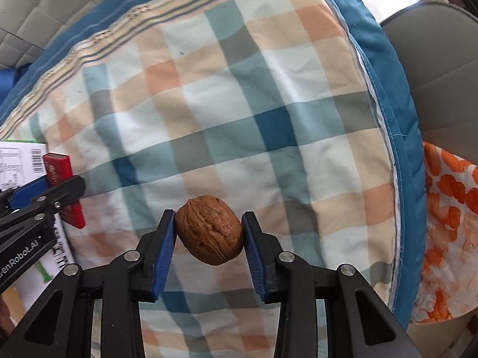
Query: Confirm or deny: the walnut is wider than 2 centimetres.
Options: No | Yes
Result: Yes
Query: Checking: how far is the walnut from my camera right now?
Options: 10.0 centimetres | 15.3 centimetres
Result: 10.0 centimetres
